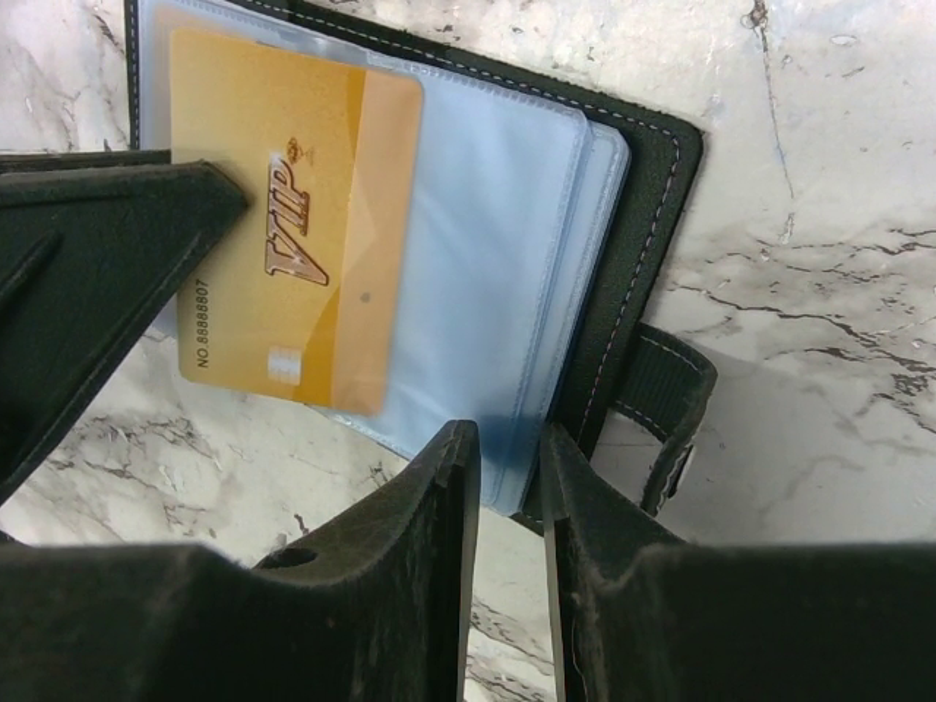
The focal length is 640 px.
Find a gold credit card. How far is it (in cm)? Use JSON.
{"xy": [300, 120], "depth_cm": 14.0}
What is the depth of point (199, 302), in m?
0.156
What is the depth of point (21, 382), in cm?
13.6
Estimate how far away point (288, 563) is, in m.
0.072
